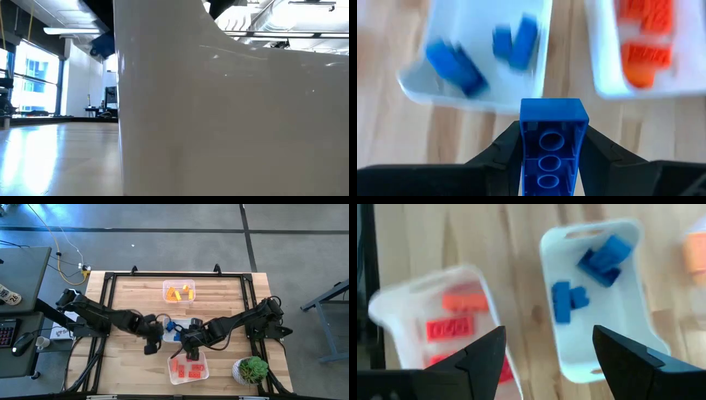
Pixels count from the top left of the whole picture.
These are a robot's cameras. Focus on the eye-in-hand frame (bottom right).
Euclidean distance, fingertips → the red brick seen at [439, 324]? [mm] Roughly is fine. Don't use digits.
Two hundred twenty-five millimetres.

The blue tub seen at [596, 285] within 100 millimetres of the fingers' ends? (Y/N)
N.

